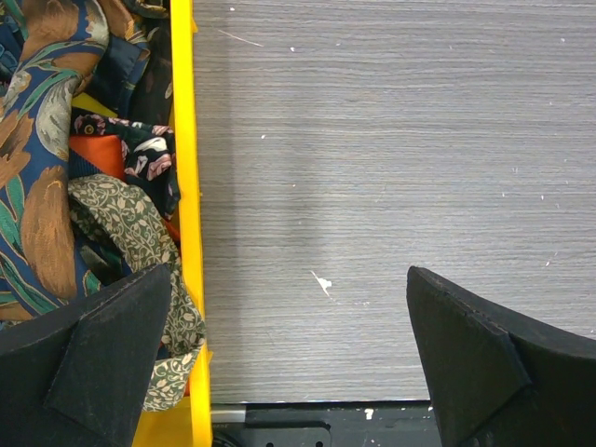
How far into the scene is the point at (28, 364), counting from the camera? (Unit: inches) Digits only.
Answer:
2.7
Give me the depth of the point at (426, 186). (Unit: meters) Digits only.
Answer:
0.329
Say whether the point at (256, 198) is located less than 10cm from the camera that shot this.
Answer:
no
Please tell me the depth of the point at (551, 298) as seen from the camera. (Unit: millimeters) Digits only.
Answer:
341
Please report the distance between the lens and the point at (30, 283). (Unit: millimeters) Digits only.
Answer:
192
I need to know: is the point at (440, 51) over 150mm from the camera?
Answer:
yes
